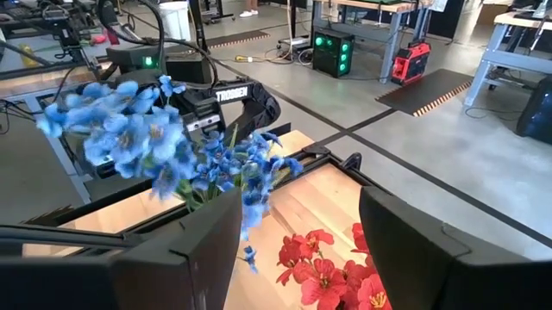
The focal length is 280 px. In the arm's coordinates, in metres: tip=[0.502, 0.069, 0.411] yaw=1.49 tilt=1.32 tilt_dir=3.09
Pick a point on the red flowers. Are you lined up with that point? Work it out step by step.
Red flowers: at (332, 275)
Going straight down, the gripper lands: below the image
Gap right in the image ≈ 0.020 m
Gap up in the image ≈ 0.030 m
Image right, in the arm's axes = (cos(yaw), sin(yaw)) = (cos(1.49), sin(1.49)) = (0.081, 0.997)
Image up, in the arm's axes = (-sin(yaw), cos(yaw)) = (-0.997, 0.081)
Move = gap right × image right + gap up × image up = 0.020 × (0.081, 0.997) + 0.030 × (-0.997, 0.081) = (-0.028, 0.022) m
New position = tip + move = (0.502, 0.069) + (-0.028, 0.022) = (0.474, 0.091) m
Distance to move = √((-0.028)² + 0.022²) = 0.036 m
Lined up (within 0.02 m)? 0.036 ≥ 0.02, so no
